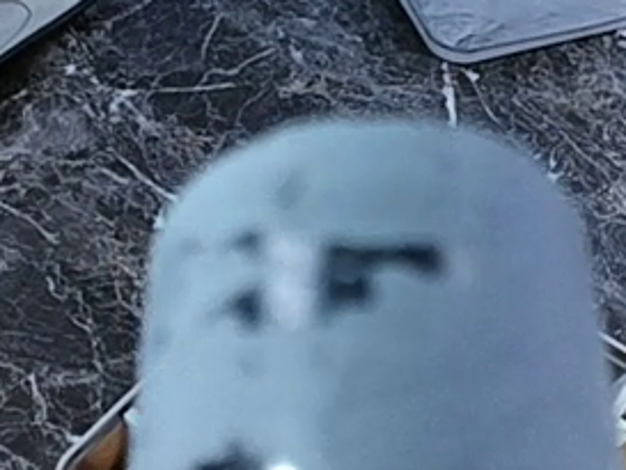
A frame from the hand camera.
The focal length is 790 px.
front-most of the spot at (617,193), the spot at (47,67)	spot at (617,193)
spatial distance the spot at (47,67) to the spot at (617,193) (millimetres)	326
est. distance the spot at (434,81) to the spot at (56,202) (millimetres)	213
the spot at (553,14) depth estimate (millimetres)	444
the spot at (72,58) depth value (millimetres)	441
